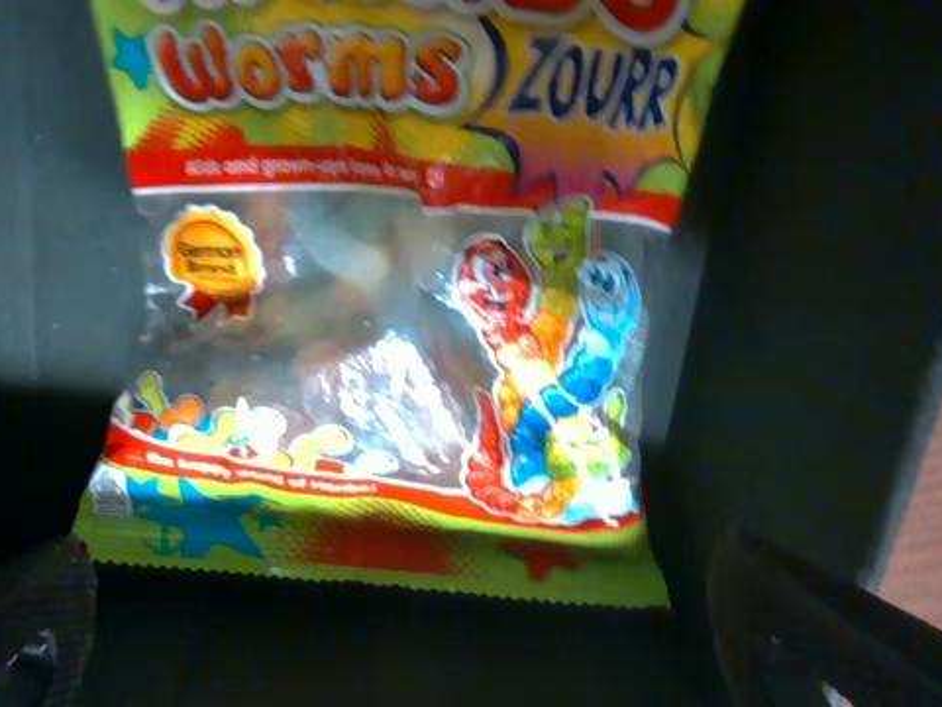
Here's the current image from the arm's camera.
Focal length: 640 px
To aim at the Haribo bag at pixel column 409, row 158, where should the TCP go, across and up or down, in m?
0.003 metres right / 0.052 metres up
With 0.03 metres more along my pointing direction, would I still be short of the Haribo bag? (Y/N)
Y
